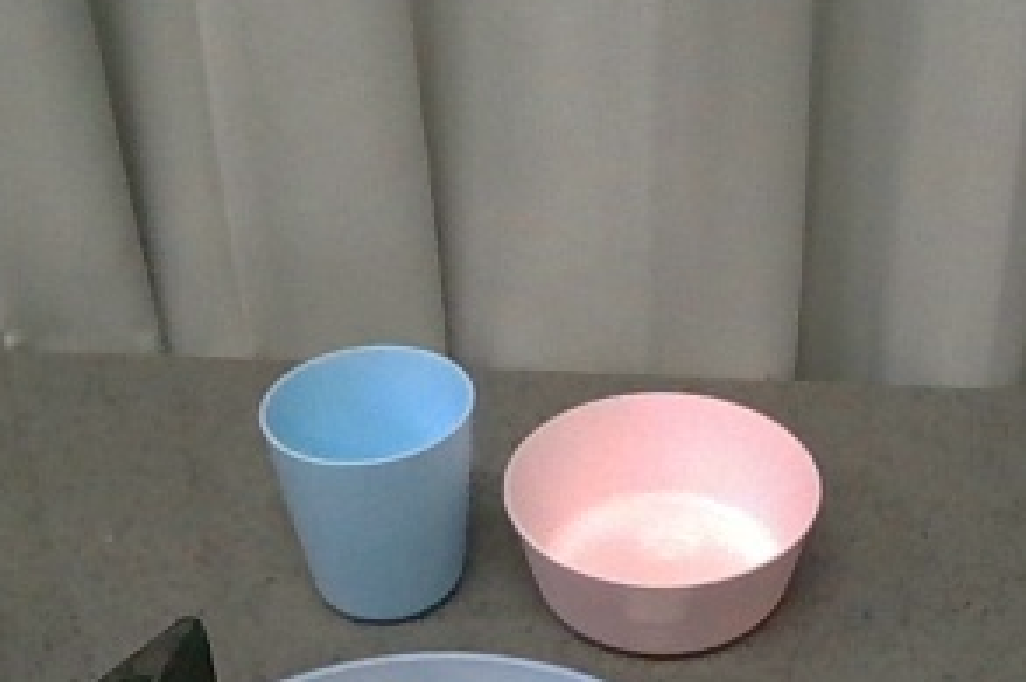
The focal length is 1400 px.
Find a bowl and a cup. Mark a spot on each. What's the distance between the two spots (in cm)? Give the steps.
Bowl: at (663, 508), depth ≈ 58.1 cm
Cup: at (369, 428), depth ≈ 55.0 cm
Offset in the image plane ≈ 12.2 cm
Depth offset = 58.1 - 55.0 = 3.1 cm
Distance = sqrt(offset in the image plane^2 + depth offset^2) = sqrt(12.2^2 + 3.1^2) = 12.6 cm
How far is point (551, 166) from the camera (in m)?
0.636
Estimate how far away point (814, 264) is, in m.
0.676
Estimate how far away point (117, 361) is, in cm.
69.8
